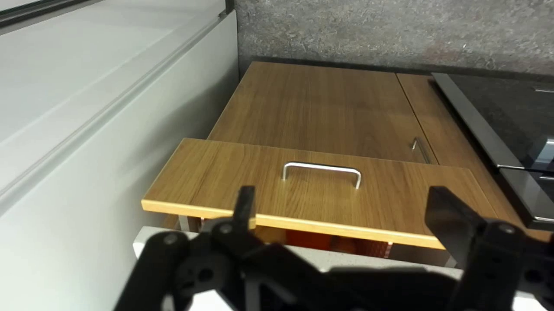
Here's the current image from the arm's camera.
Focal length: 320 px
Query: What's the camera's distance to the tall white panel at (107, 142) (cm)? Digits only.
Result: 44.6
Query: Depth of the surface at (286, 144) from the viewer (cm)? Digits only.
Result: 63.4
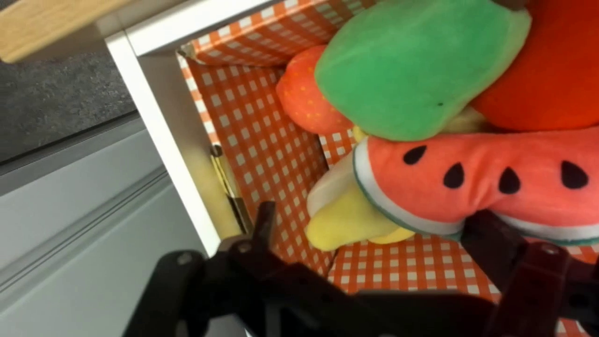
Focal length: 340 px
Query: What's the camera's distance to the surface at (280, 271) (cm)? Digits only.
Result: 9.6
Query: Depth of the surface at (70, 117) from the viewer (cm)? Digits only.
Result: 133.0
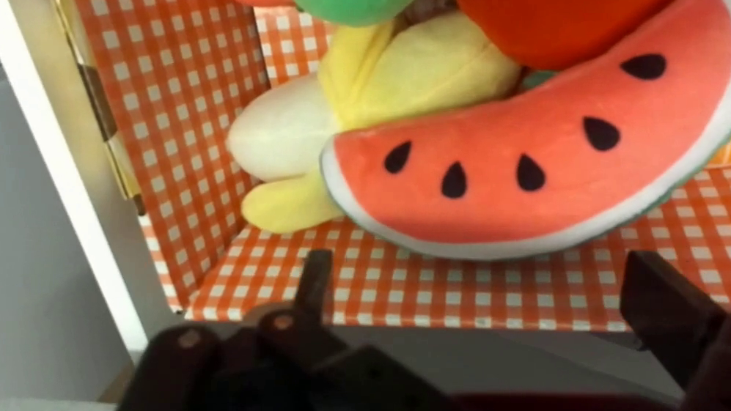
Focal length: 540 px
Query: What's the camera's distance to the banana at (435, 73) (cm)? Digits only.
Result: 19.4
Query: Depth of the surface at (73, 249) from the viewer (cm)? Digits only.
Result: 35.5
